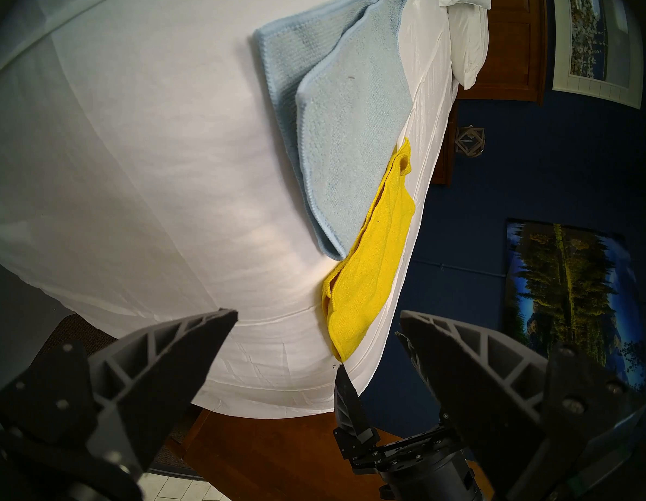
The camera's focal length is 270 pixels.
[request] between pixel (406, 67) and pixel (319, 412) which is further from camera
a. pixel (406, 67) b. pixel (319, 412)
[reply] b. pixel (319, 412)
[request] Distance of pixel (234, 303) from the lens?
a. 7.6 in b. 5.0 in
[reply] a. 7.6 in
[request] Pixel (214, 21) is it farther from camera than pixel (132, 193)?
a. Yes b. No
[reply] b. No
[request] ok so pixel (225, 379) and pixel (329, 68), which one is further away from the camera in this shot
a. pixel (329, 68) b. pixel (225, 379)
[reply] b. pixel (225, 379)
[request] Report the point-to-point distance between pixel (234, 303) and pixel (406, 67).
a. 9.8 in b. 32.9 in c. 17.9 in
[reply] c. 17.9 in
